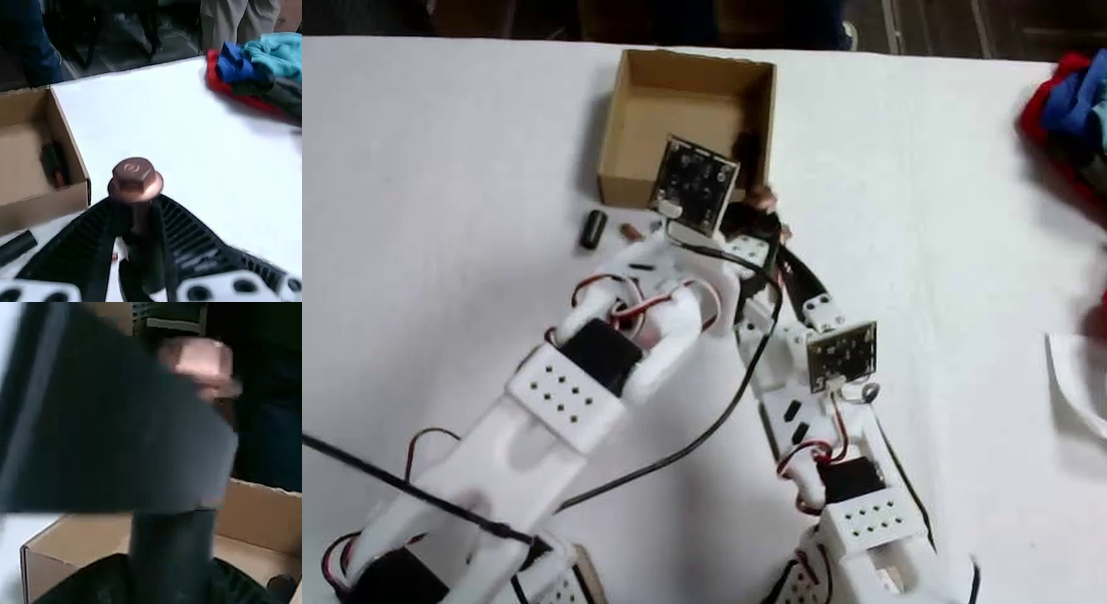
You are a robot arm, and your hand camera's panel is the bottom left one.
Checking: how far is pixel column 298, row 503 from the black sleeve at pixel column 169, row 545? 304 mm
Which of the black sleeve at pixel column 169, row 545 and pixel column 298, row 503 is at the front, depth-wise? The black sleeve at pixel column 169, row 545, by the look of it.
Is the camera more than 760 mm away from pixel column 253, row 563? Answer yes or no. No.
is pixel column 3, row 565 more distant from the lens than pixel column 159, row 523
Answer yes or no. Yes.
